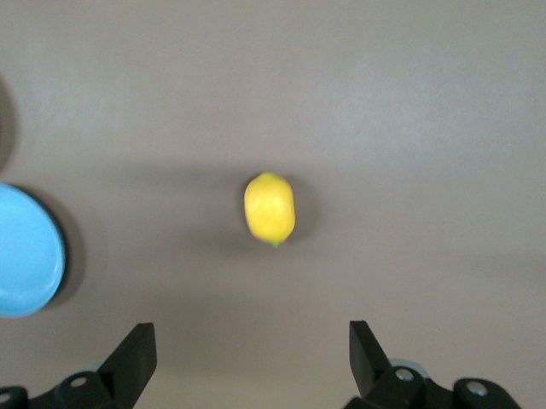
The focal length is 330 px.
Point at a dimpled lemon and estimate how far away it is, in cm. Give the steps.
Position in the image: (270, 213)
Opposite edges: (266, 173), (273, 245)
Size in pixels = √((273 − 266)² + (245 − 173)²) = 72 px
Physical size ≈ 8.7 cm
Distance from the camera = focal length × physical size ÷ size in pixels = 330 × 8.7 ÷ 72 = 39.9 cm
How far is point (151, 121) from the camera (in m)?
0.429
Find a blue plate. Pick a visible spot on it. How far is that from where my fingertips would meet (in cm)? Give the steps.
Where the fingertips would meet: at (253, 325), depth ≈ 16.4 cm
Blue plate: at (31, 239), depth ≈ 46.9 cm
Forward = object depth − fingertip depth = 46.9 − 16.4 = 30.5 cm
Right of the fingertips ≈ -33.9 cm
Down from the fingertips ≈ -1.2 cm
Straight-line distance = √(forward² + right² + down²) = √(30.5² + (-33.9)² + (-1.2)²) = 45.6 cm
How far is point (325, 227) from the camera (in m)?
0.424
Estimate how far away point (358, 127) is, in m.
0.397
